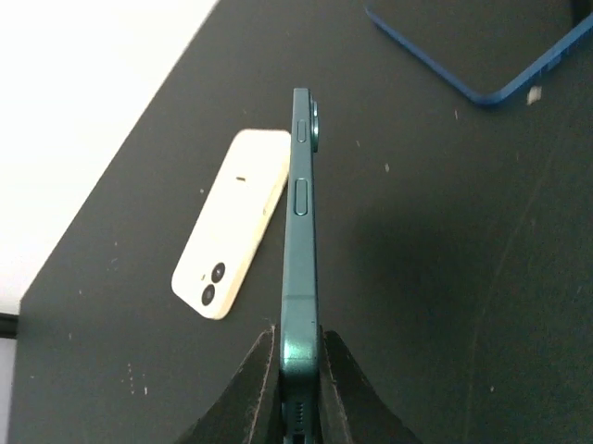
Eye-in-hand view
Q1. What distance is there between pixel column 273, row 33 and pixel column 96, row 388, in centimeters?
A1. 39.0

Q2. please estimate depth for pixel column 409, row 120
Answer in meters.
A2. 0.215

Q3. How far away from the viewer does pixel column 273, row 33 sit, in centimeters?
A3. 36.2

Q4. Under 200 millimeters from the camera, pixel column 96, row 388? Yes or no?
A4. no

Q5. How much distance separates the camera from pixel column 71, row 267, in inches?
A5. 20.0

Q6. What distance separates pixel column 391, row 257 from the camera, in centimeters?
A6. 19.2

